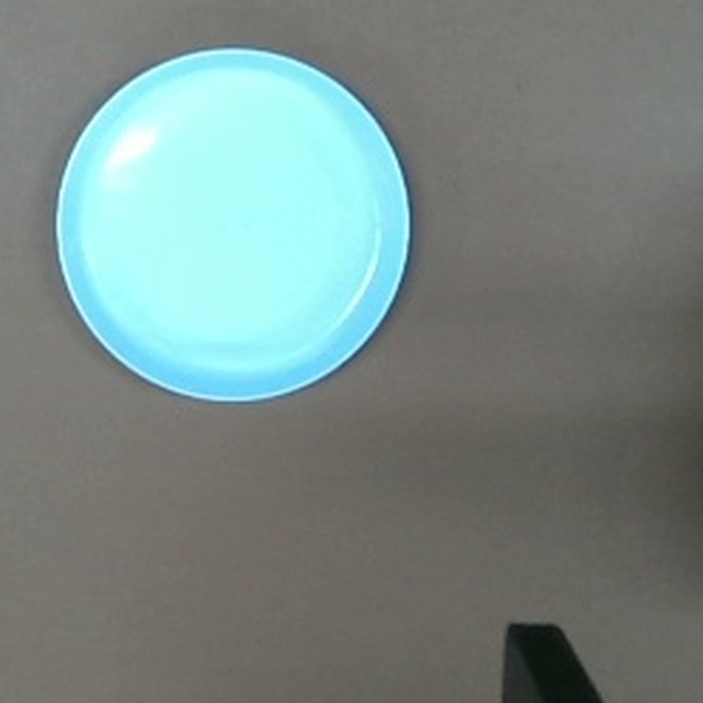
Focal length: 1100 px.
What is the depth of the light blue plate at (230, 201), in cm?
58.5
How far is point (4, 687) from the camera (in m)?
0.62
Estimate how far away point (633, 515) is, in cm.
61.0
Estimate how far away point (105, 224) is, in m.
0.59
